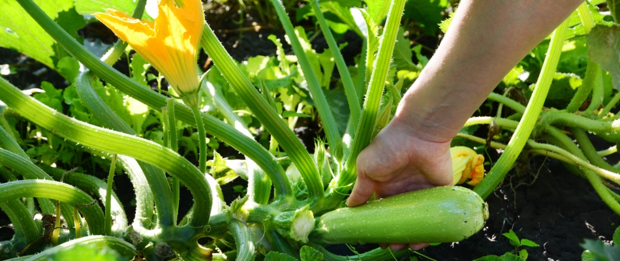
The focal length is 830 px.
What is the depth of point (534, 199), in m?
1.09
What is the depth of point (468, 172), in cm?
103.5
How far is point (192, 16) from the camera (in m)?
0.75
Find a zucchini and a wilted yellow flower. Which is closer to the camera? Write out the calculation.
Zucchini: pixel (406, 218), depth: about 84.4 cm
Wilted yellow flower: pixel (466, 166), depth: about 102.5 cm
Depths: 84.4 < 102.5
Closer to the camera: zucchini
